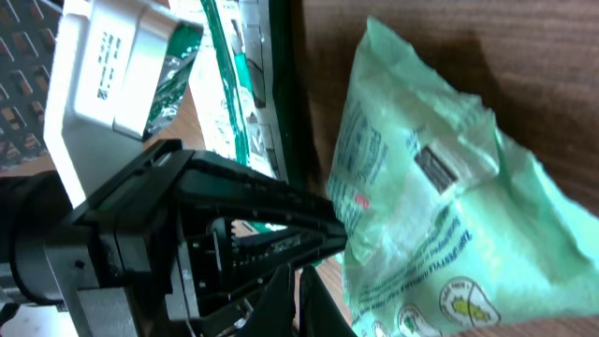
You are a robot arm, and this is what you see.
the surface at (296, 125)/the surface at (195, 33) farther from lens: The surface at (296, 125).
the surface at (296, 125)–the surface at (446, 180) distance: 11 centimeters.
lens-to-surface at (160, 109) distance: 11 centimeters.
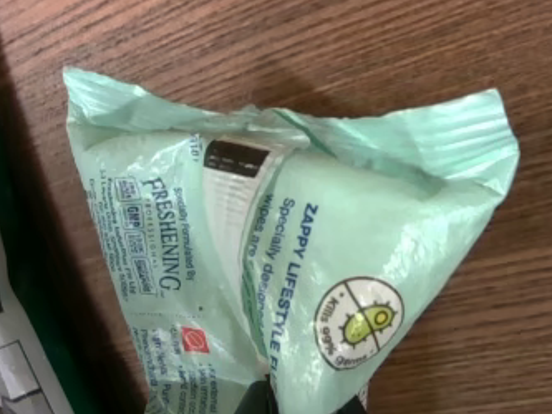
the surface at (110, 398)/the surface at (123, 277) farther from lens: The surface at (110, 398).
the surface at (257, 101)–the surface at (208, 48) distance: 2 centimeters.
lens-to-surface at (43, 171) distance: 16 centimeters.
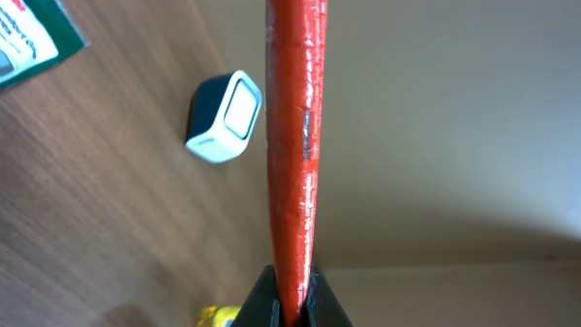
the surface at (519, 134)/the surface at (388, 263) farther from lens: The surface at (388, 263).
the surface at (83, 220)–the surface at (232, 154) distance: 24 centimeters.
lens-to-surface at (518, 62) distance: 54 centimeters.
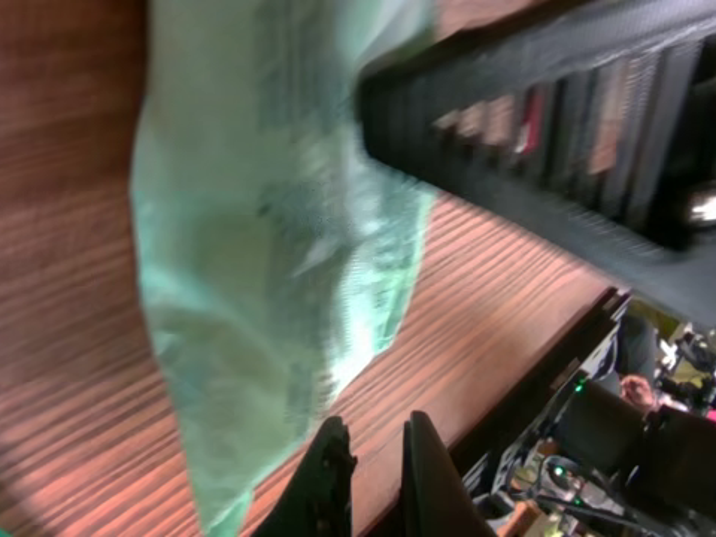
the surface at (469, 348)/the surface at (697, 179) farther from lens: The surface at (469, 348).
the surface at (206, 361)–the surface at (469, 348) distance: 19 centimeters.
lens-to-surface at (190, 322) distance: 11 centimeters.
